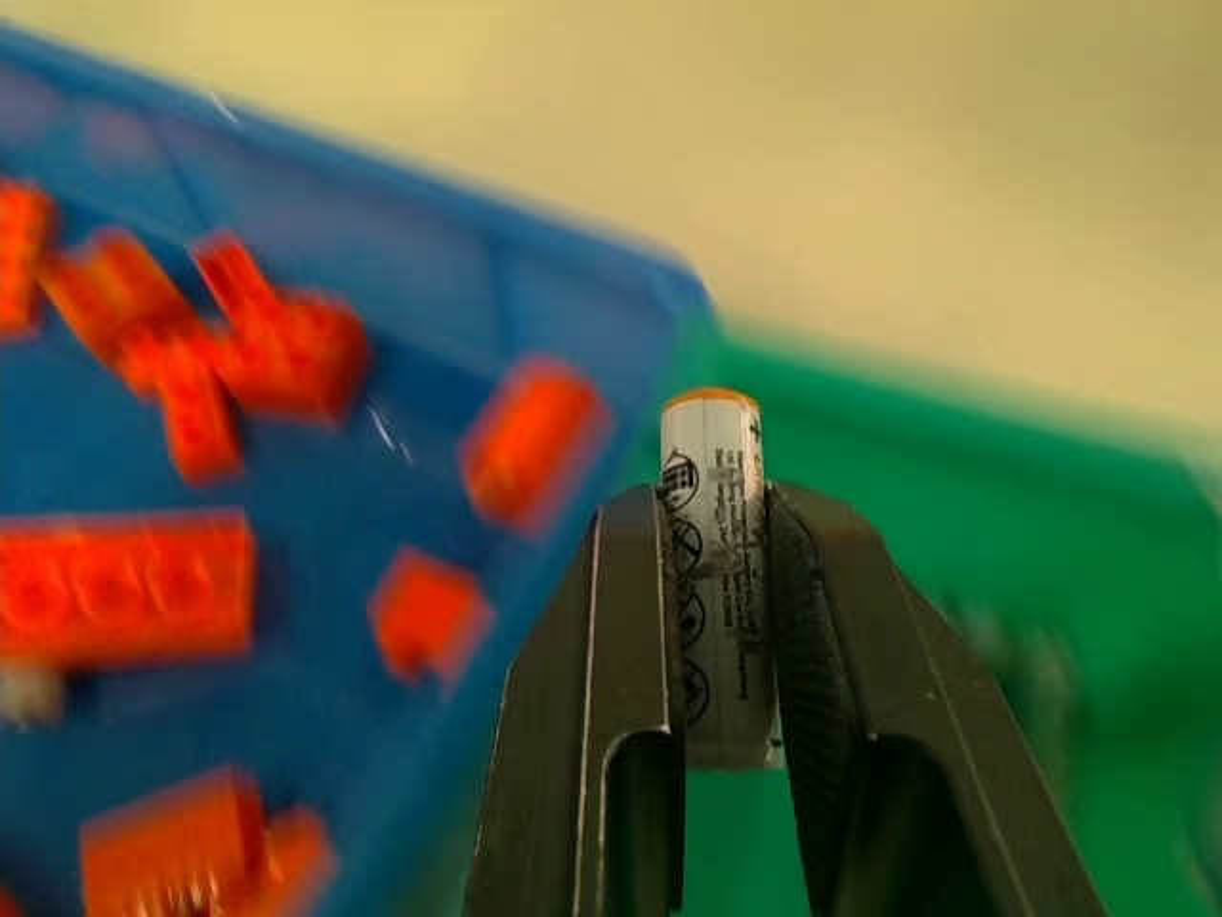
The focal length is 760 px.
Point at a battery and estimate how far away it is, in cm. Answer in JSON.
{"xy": [716, 575], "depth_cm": 8.8}
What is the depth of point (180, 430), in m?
0.21
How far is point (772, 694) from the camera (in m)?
0.09
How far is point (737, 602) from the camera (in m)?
0.09
